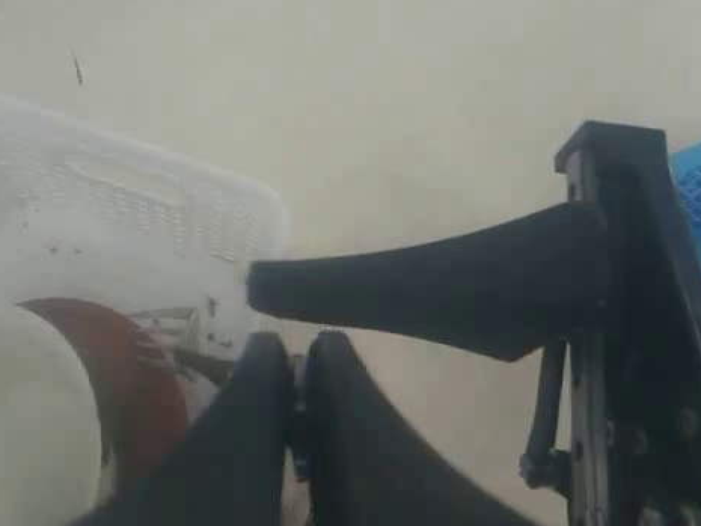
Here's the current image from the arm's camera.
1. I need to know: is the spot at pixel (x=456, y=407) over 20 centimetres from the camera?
yep
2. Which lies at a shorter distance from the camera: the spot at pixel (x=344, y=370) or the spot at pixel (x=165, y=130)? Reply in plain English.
Looking at the spot at pixel (x=344, y=370) and the spot at pixel (x=165, y=130), what sits nearer the lens is the spot at pixel (x=344, y=370).
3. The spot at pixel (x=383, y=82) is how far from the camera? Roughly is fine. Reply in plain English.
The camera is separated from the spot at pixel (x=383, y=82) by 41 centimetres.
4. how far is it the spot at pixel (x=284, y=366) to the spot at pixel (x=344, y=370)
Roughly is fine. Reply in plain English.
distance from the spot at pixel (x=284, y=366) to the spot at pixel (x=344, y=370) is roughly 1 centimetre
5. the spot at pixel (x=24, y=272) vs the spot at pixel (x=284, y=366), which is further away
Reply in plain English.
Measured from the camera, the farther of the spot at pixel (x=24, y=272) and the spot at pixel (x=284, y=366) is the spot at pixel (x=24, y=272).
